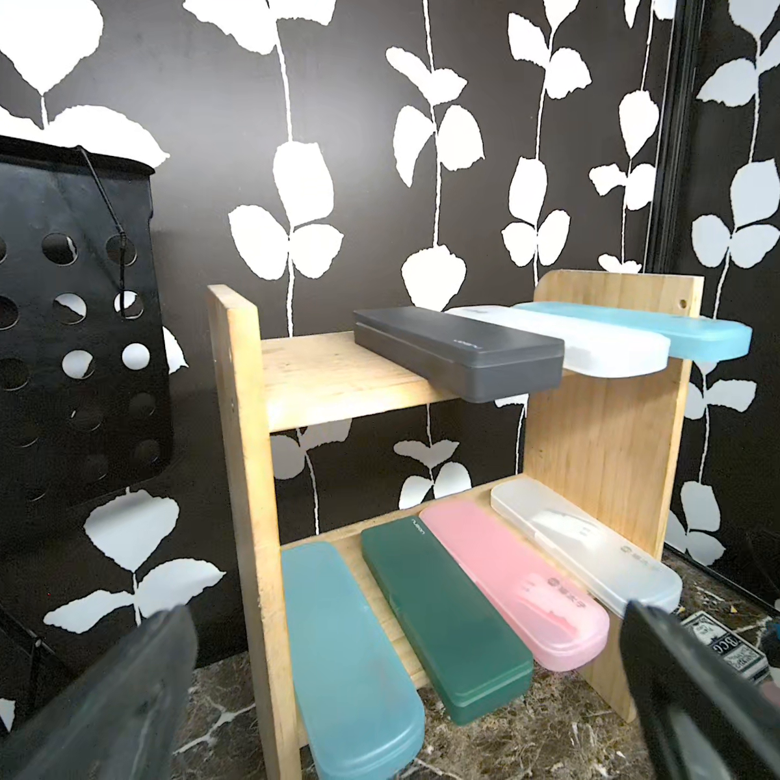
Ignoring left-right and up-down, how far ahead of the fingers along the gripper's axis is the pink case @ (547,608) in cm? Just the number. 18.2
The pink case @ (547,608) sideways from the fingers: how far in cm? Just the number. Use signs: + is right. +11.6
